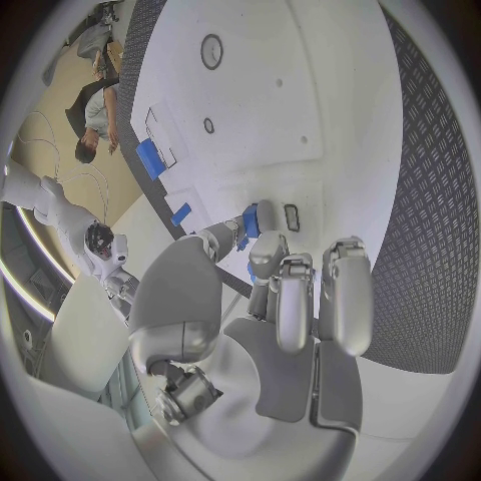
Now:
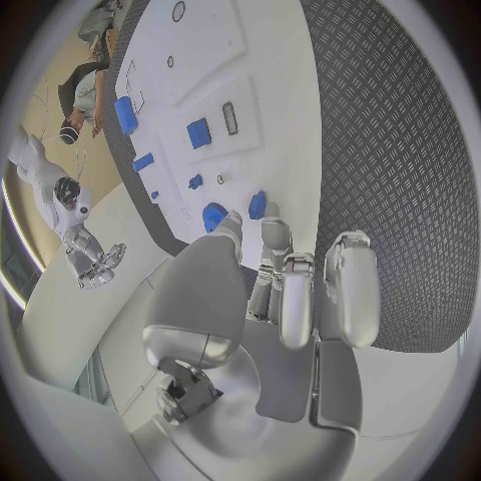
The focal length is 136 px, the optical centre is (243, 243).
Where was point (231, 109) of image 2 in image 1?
[295, 211]
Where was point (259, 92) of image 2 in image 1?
[327, 205]
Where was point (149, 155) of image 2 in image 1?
[186, 206]
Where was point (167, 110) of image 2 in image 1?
[207, 173]
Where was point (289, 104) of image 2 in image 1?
[355, 225]
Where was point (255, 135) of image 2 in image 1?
[316, 239]
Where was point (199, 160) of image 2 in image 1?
hidden
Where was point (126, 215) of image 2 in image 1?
[151, 224]
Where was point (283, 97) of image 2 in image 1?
[351, 218]
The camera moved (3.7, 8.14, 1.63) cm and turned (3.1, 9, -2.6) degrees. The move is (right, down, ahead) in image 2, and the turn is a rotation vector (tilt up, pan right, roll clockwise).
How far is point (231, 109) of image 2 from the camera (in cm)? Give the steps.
Same point in image 1: (295, 211)
Lens distortion: small
With the camera's turn undone = (295, 211) rotated by (-3.1, -9, 2.6) degrees = (272, 222)
Parallax in y = 222 − 109 = 113 px
Pixels from centre = 222 − 243 = -21 px
Depth = (focal length × move down − pixels from centre × move ahead) / parallax = (136 × 8.14 − (-21) × 1.63) / 113 = (1107.04 − (-34.23)) / 113 = 1141.27 / 113 = 10.1 cm
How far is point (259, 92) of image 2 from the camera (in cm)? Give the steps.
Same point in image 1: (327, 205)
Lens distortion: too large to triangulate
Depth ≈ 8.4 cm
